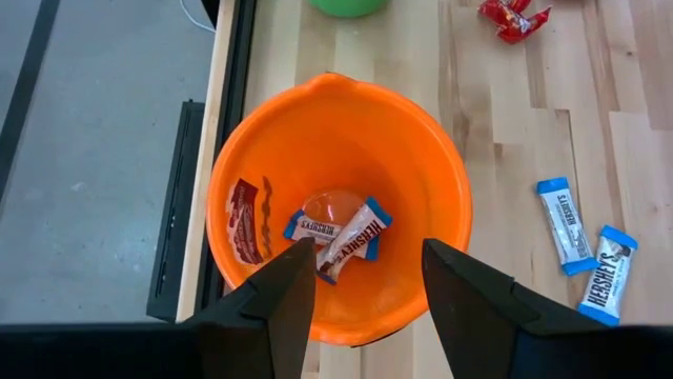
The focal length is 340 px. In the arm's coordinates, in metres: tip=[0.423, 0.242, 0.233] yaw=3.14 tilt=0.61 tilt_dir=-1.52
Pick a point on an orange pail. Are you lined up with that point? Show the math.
Orange pail: pixel (338, 136)
Spot straight below the gripper: (360, 273)
Gap right in the picture ~ -0.017 m
Gap up in the picture ~ 0.108 m
Picture right, in the arm's axes = (cos(yaw), sin(yaw)) = (cos(3.14), sin(3.14)) = (-1.000, 0.002)
Picture up, in the arm's axes = (-sin(yaw), cos(yaw)) = (-0.002, -1.000)
Move = gap right * picture right + gap up * picture up = -0.017 * (-1.000, 0.002) + 0.108 * (-0.002, -1.000) = (0.017, -0.108) m
Goal = tip + move = (0.423, 0.242) + (0.017, -0.108) = (0.440, 0.134) m
Length of the move = sqrt(0.017**2 + (-0.108)**2) = 0.109 m
Lined up (within 0.02 m)? 0.109 >= 0.02, so no
